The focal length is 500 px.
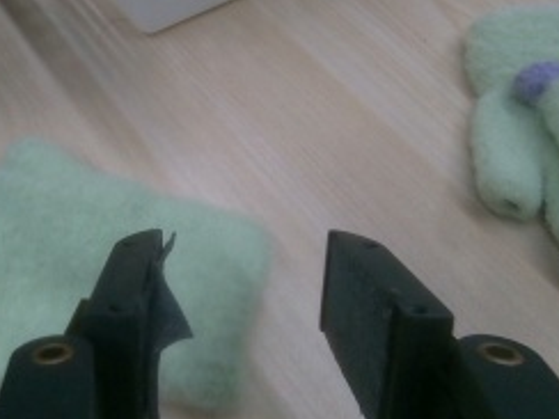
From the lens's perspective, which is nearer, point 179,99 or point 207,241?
point 207,241

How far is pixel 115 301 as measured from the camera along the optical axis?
0.237 ft

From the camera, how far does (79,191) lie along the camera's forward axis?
14.3cm

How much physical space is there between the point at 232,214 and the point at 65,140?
7.1 cm

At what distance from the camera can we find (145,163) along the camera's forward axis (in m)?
0.177

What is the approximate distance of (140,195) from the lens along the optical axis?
152 mm

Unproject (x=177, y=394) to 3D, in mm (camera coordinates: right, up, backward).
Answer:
(-27, -50, -130)

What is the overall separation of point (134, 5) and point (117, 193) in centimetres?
9.3

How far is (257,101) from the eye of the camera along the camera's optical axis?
0.198m

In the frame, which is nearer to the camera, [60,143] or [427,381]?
[427,381]

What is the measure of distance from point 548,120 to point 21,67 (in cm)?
19.8

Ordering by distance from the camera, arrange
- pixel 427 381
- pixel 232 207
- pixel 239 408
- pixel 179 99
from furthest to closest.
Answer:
pixel 179 99 > pixel 232 207 > pixel 239 408 > pixel 427 381

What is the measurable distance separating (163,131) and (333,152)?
0.063 metres

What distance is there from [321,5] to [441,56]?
5.6 centimetres

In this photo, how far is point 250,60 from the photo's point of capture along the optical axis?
0.688 feet

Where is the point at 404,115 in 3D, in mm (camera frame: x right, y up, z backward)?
(46, 36, -203)

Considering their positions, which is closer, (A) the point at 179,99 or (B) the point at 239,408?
(B) the point at 239,408

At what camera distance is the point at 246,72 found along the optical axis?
206 millimetres

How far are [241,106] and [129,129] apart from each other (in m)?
0.044

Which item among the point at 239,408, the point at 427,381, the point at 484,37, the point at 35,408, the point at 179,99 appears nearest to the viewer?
the point at 35,408

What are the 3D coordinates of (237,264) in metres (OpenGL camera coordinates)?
(-0.013, -0.017, -0.153)

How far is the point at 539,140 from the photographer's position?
0.616 ft

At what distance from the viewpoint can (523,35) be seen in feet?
0.739
